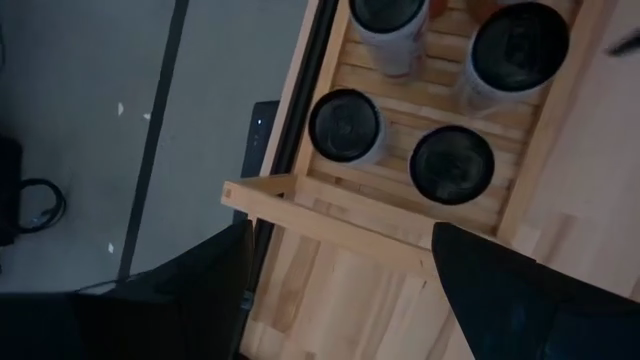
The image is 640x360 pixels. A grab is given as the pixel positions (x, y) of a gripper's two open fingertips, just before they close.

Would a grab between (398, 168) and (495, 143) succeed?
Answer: Yes

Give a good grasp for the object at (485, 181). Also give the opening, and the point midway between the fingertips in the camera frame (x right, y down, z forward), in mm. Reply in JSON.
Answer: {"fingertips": [[438, 213], [456, 115]], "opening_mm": 75, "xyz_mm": [95, -14, 246]}

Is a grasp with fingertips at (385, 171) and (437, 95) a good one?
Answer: No

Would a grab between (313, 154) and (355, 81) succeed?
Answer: Yes

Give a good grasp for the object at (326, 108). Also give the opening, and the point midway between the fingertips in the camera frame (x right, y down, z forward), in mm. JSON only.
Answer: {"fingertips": [[332, 171], [372, 85]], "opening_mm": 77, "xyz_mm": [24, -44, 266]}

